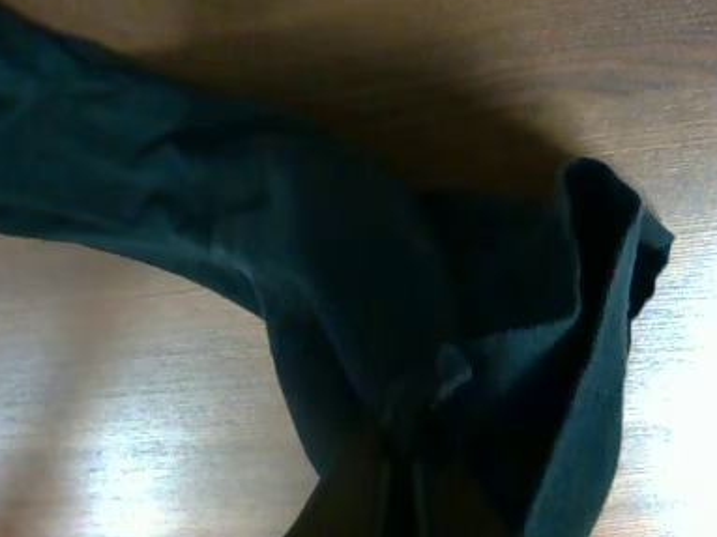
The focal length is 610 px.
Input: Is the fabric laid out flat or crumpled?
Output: Crumpled
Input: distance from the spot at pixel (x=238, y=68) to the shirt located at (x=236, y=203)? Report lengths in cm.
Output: ~7.2 cm
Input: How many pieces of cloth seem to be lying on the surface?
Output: There appears to be one piece of cloth.
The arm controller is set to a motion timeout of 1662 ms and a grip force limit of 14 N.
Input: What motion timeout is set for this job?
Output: 1662 ms
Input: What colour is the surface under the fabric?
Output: Brown
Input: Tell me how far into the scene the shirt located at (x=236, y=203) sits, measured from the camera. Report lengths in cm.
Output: Close to 33.2 cm.
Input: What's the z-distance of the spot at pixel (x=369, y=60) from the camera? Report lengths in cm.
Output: That's 31.5 cm.
